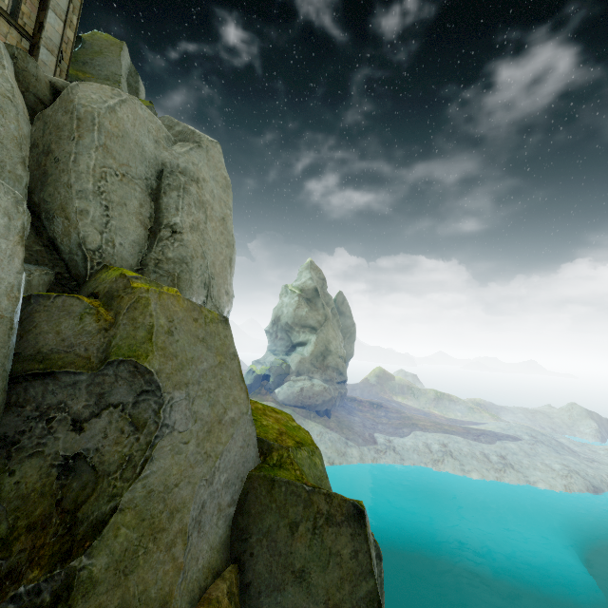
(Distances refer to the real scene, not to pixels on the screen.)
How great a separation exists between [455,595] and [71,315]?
38.6 m

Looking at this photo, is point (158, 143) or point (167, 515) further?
point (158, 143)

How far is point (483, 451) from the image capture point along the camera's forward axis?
43438mm

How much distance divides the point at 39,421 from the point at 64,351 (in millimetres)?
1421

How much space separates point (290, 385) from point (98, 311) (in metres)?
43.7

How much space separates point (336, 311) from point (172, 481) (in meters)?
59.4

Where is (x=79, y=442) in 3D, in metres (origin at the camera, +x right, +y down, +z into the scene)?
(-4.57, 2.81, 6.18)

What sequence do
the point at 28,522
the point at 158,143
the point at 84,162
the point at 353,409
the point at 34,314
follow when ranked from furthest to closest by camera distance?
the point at 353,409 > the point at 158,143 > the point at 84,162 > the point at 34,314 > the point at 28,522

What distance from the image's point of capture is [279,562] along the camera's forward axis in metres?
7.27

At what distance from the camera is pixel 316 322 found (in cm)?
5841

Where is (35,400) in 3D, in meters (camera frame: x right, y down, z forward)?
(-5.41, 1.95, 6.13)

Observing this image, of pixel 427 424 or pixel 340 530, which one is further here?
pixel 427 424

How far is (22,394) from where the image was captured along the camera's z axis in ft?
19.8

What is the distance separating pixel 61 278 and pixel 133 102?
6.59m

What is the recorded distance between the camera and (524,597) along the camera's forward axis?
26328 millimetres

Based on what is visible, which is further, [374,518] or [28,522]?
[374,518]

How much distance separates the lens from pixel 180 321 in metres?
8.05

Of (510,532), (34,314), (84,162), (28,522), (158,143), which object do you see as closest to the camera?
(28,522)

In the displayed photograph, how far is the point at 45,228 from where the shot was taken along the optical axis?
9.03 meters

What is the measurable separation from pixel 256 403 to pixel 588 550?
44392 millimetres

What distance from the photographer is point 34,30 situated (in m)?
12.1

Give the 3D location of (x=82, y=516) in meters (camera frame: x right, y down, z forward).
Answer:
(-4.03, 3.86, 5.52)

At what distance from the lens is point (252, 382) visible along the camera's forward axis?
48.5m
